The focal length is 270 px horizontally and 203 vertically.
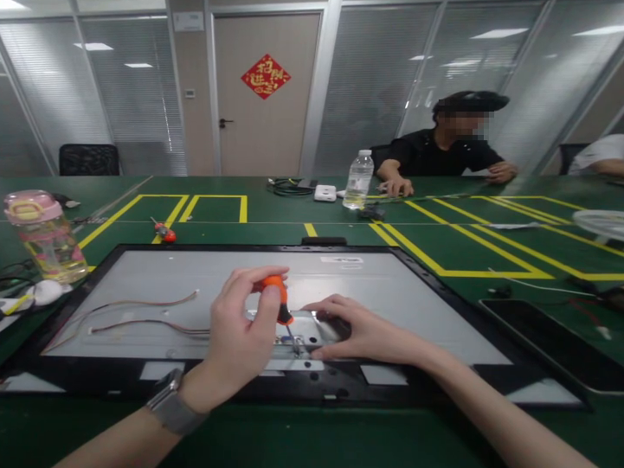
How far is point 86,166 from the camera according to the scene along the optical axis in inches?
59.39

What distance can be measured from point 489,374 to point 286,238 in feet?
1.33

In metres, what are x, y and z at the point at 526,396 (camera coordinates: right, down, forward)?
(0.204, 0.217, 0.364)

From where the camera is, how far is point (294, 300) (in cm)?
44.1

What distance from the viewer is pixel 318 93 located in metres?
2.72

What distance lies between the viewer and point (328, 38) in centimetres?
236.2

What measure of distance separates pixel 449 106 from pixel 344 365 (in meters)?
1.66

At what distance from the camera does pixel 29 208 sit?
0.900 ft

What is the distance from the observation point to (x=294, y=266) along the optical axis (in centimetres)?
54.2

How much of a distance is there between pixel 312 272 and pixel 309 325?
6.72 inches

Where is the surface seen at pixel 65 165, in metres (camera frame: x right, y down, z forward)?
(-1.744, -0.651, 1.456)

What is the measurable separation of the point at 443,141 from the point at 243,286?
171.9 cm

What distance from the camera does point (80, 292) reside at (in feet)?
1.20

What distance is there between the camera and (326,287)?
0.49m

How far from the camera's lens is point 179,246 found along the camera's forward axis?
54.5cm

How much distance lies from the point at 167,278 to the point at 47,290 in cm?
19.5

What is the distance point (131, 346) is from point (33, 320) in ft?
0.57

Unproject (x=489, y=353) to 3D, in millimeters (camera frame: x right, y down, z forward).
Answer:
(202, 192, 419)
